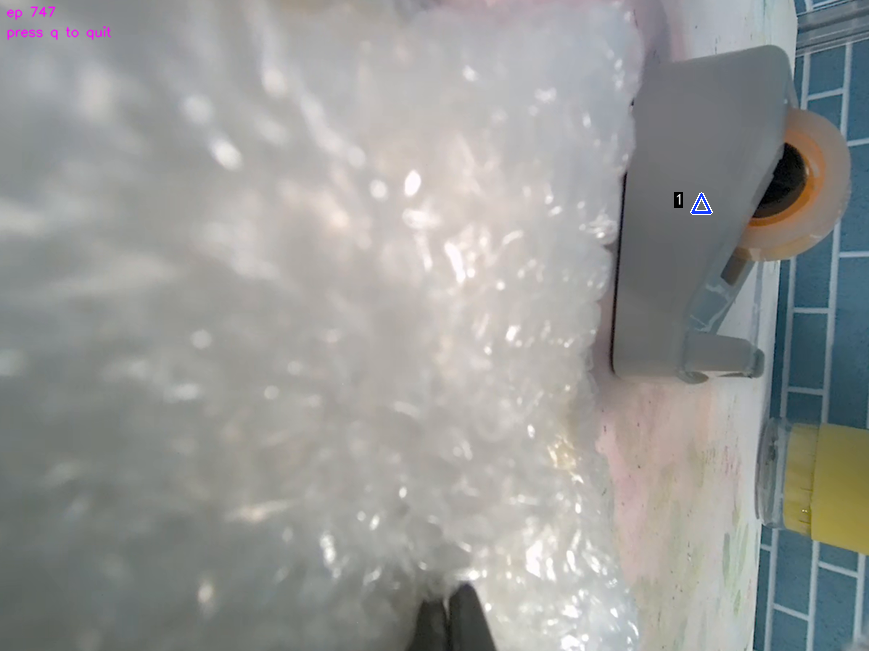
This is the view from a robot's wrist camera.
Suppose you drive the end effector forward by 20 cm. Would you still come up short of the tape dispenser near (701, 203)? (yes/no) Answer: No.
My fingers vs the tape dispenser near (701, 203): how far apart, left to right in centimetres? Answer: It's 8.9 cm right.
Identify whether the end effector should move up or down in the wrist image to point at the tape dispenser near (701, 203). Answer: I'd say up.
